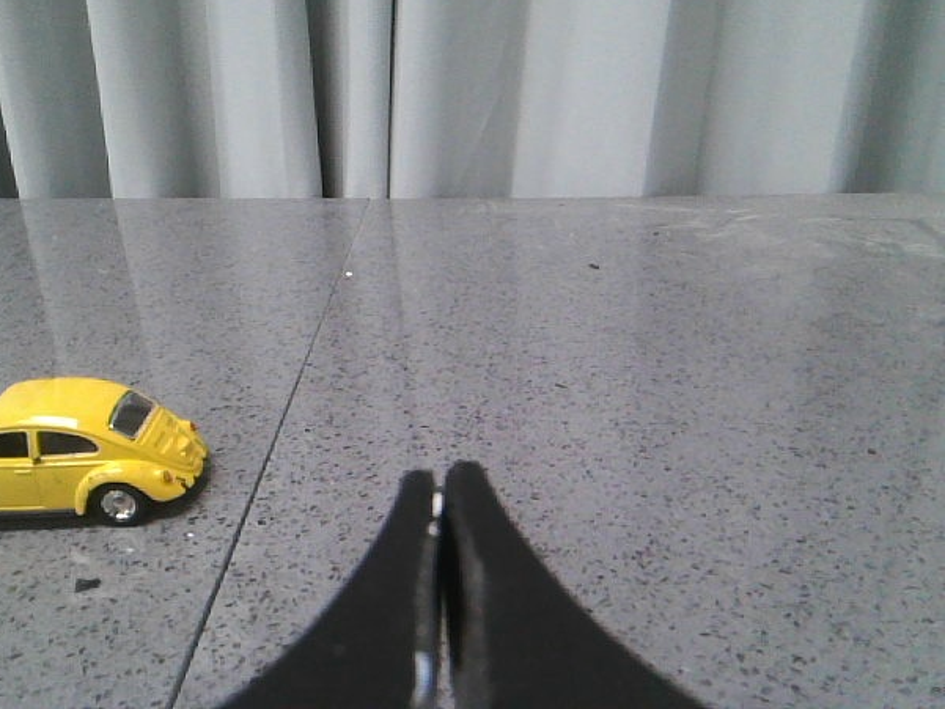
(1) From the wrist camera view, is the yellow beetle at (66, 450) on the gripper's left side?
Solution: Yes.
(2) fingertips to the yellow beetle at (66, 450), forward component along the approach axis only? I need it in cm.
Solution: About 13cm along the axis.
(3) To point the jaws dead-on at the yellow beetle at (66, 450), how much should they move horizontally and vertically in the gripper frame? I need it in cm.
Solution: It's 13cm left and 6cm down in the gripper's frame.
